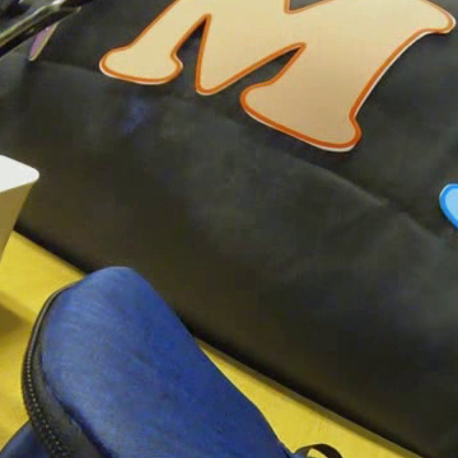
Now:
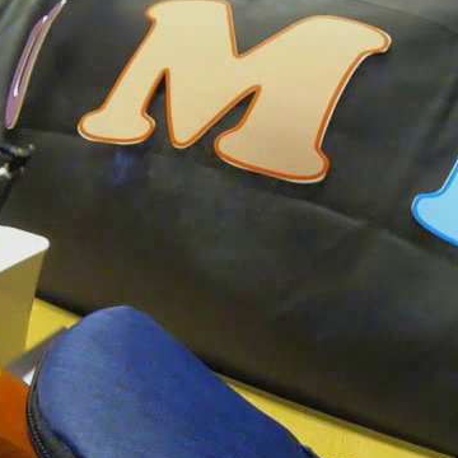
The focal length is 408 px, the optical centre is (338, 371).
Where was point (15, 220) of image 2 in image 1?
[12, 150]
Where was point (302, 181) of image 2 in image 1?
[328, 148]
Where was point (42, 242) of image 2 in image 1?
[32, 174]
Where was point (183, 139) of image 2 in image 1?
[209, 86]
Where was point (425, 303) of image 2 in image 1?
[432, 299]
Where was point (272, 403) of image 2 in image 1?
[249, 379]
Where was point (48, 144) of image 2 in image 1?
[65, 77]
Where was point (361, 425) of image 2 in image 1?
[341, 415]
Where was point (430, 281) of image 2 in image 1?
[442, 277]
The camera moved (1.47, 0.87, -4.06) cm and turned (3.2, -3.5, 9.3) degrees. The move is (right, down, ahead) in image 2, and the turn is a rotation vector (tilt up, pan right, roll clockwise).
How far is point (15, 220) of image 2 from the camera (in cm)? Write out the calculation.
Same point in image 1: (12, 150)
Lens distortion: too large to triangulate
Estimated depth ≈ 48.6 cm
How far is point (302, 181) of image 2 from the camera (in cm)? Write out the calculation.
Same point in image 1: (328, 148)
Lens distortion: too large to triangulate
Estimated depth ≈ 47.3 cm
